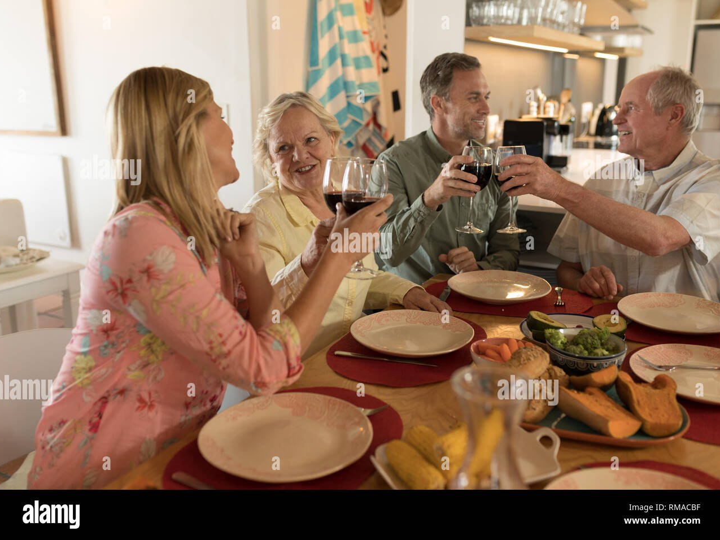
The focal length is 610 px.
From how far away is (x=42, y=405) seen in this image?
144 cm

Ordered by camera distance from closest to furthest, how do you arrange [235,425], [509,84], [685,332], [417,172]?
[235,425], [685,332], [417,172], [509,84]

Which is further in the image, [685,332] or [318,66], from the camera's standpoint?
[318,66]

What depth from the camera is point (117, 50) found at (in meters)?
3.62

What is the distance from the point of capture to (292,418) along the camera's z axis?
1047mm

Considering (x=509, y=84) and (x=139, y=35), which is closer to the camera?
(x=139, y=35)

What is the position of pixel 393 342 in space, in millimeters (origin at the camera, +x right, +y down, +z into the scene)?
(77, 163, 1380)

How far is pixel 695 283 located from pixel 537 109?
258cm

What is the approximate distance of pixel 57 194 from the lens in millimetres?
4161

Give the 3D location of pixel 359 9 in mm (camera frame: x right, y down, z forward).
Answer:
(-3, -1466, 3430)

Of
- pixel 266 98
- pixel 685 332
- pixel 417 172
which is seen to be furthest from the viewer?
pixel 266 98

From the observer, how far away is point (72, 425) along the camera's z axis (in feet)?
3.61

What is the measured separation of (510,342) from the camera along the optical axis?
120 cm

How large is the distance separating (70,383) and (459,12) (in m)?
2.63

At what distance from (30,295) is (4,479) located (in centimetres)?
74

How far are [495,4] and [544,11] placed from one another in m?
0.31

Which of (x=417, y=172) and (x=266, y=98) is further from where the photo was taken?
(x=266, y=98)

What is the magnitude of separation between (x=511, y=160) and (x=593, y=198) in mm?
310

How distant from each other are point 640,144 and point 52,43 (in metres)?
3.56

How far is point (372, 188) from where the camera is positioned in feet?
4.26

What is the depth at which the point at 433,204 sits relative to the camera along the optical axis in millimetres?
2025

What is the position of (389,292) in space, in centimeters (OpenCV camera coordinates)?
(9, 7, 181)

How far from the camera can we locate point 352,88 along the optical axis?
11.1ft
